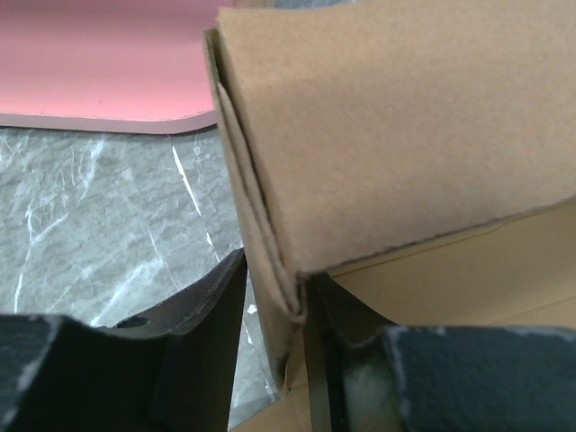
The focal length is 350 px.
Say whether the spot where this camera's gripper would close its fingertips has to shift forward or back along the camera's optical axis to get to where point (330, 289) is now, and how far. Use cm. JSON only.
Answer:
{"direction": "back", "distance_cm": 4.8}

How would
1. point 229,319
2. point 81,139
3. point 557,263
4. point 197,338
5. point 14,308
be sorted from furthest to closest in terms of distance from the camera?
point 81,139
point 557,263
point 14,308
point 229,319
point 197,338

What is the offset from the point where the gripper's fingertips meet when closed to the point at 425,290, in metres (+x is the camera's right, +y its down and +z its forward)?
(0.097, 0.030, 0.081)

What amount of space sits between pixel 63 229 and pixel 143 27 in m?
0.168

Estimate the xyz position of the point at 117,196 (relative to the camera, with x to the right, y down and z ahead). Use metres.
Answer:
(-0.122, -0.016, 0.252)

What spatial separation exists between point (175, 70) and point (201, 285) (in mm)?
214

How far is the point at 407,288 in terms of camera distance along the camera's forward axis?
23.0cm

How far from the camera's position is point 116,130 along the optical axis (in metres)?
0.256

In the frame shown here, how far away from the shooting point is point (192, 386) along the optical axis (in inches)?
2.62

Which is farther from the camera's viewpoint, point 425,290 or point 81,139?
point 81,139

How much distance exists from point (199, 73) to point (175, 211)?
0.105 metres

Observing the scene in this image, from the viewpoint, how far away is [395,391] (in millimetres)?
31

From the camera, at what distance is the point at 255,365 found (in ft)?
0.698

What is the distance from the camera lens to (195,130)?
0.907ft

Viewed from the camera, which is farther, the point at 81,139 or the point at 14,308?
the point at 81,139

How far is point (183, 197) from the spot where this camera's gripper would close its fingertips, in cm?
12.9

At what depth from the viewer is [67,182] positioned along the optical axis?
25.4cm

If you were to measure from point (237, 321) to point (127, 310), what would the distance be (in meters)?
0.133

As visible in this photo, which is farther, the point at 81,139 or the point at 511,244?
the point at 81,139

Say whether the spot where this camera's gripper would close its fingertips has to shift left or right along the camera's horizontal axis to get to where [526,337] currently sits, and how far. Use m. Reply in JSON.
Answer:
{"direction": "right", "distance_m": 0.029}

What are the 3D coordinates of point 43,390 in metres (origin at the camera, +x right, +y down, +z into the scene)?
(-0.022, 0.016, 0.032)

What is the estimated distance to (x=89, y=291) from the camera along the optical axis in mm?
225

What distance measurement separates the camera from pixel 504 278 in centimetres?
23.8

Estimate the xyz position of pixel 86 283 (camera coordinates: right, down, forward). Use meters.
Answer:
(-0.130, 0.042, 0.227)

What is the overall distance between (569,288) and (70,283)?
13.17 inches

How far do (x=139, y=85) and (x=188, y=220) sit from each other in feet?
0.348

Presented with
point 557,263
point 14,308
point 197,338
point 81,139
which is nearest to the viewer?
point 197,338
